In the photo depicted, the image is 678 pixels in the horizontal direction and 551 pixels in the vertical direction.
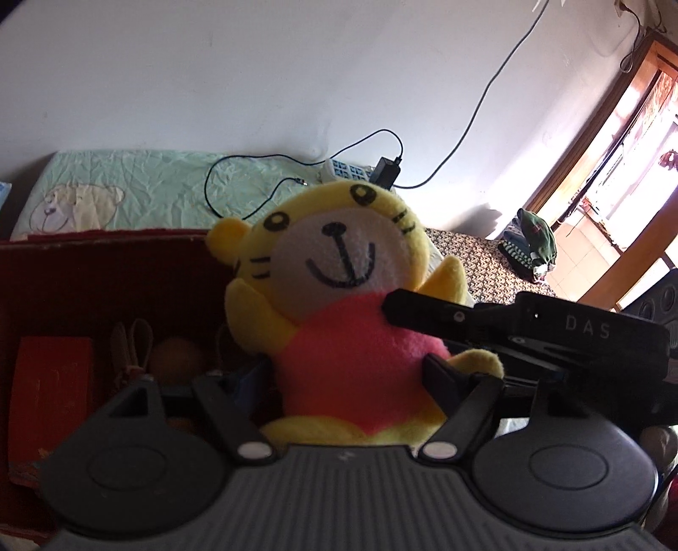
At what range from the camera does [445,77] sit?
623 millimetres

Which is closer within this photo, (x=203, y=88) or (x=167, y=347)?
(x=167, y=347)

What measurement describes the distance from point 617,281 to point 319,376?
4.965ft

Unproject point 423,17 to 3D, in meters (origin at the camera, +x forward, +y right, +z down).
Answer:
(0.471, 0.155, -0.549)

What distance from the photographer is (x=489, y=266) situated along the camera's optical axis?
1.04 metres

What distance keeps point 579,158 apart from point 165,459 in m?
1.60

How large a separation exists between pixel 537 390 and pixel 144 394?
0.12 m

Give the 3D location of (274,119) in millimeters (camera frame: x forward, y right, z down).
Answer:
(554, -148, -318)

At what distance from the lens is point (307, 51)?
18.25 inches

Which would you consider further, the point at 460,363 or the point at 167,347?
the point at 167,347

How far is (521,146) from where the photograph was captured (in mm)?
942

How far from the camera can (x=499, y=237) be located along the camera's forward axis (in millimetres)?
1415

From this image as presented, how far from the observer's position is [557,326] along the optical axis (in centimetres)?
9.7

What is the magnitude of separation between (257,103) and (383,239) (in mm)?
507

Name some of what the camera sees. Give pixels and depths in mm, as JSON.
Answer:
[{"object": "open red box", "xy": [106, 271], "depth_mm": 183}, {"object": "power strip", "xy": [345, 172], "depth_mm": 634}, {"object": "yellow tiger plush", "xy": [339, 271], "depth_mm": 151}]

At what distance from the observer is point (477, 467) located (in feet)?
0.17

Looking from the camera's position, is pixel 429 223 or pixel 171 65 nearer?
pixel 171 65

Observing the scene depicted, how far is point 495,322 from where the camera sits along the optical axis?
117 mm
